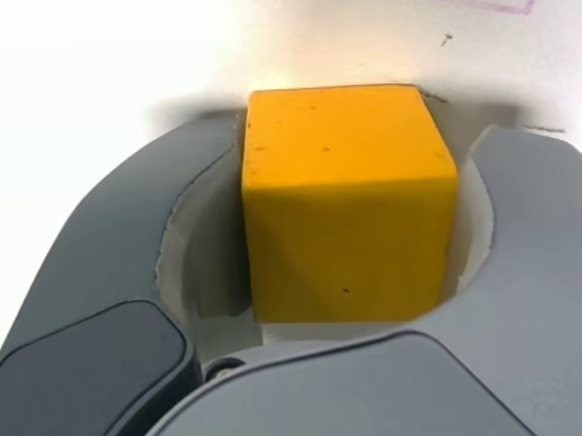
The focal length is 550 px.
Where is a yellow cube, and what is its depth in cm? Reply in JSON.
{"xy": [346, 208], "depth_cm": 10.3}
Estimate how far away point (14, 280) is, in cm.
17.6
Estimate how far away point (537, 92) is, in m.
0.134
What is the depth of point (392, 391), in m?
0.059
